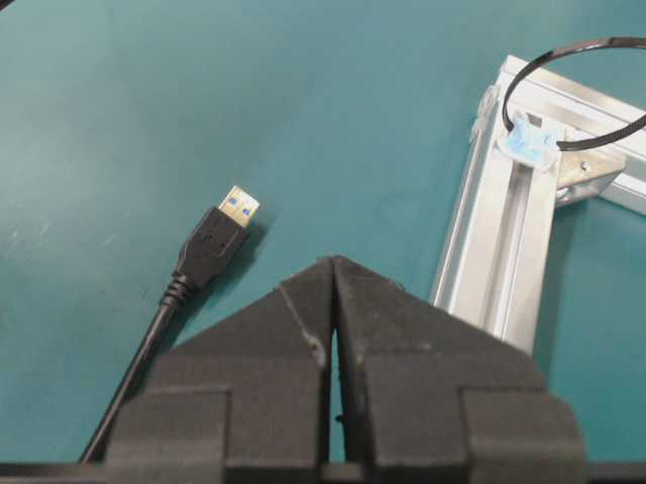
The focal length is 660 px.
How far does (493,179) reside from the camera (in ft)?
0.778

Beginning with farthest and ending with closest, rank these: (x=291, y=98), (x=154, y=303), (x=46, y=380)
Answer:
(x=291, y=98) > (x=154, y=303) > (x=46, y=380)

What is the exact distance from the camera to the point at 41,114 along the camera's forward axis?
242 mm

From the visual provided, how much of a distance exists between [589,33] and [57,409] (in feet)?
1.010

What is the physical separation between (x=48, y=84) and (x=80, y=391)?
12.4 cm

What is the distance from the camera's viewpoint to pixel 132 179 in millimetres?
236

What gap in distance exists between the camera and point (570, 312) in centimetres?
24.9

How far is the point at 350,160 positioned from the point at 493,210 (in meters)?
0.062

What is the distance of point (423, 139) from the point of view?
0.910 feet

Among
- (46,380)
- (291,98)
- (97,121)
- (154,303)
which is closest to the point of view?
(46,380)

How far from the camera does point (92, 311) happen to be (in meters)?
0.207

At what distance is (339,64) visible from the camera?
29.0 centimetres

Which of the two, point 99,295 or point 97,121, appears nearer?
point 99,295

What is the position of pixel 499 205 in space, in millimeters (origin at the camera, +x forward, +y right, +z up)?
(232, 64, 16)

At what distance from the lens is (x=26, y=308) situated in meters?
0.203

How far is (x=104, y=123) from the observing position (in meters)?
0.246

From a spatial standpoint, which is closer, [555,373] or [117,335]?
[117,335]

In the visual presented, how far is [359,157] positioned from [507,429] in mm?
203

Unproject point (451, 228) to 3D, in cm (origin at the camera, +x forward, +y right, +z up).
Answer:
(25.0, 5.1, 0.9)

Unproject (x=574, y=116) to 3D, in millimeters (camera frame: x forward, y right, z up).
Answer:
(265, 103, 55)

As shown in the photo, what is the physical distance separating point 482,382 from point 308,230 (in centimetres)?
16.8

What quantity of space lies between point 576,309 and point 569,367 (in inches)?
1.01

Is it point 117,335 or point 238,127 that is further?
point 238,127
